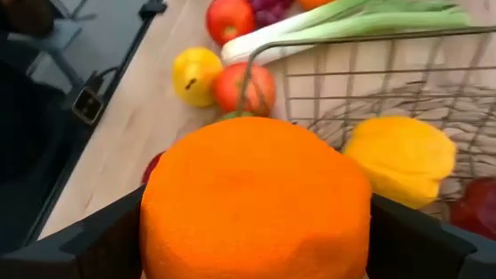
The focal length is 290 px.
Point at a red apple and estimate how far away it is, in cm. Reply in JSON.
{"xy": [230, 19], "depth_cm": 40.4}
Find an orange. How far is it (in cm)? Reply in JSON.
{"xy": [256, 207], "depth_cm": 7.3}
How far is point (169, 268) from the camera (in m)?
0.071
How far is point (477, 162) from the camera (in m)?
0.271
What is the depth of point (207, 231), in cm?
7.0
